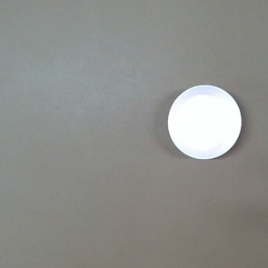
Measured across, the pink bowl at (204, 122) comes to 0.125 m.
